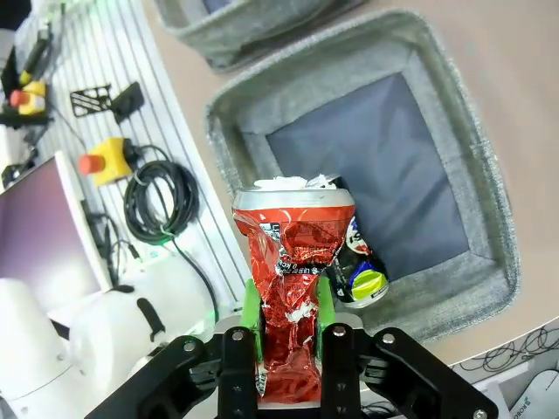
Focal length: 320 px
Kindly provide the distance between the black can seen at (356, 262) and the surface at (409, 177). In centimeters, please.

approximately 10.3cm

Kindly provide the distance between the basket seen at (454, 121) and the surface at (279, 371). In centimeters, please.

approximately 27.1cm

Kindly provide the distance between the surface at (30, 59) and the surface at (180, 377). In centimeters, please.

approximately 91.8cm

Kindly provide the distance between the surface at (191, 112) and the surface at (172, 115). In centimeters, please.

approximately 19.1cm

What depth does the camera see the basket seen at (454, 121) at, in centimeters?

approximately 26.5cm

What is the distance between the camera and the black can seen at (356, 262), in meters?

approximately 0.297m

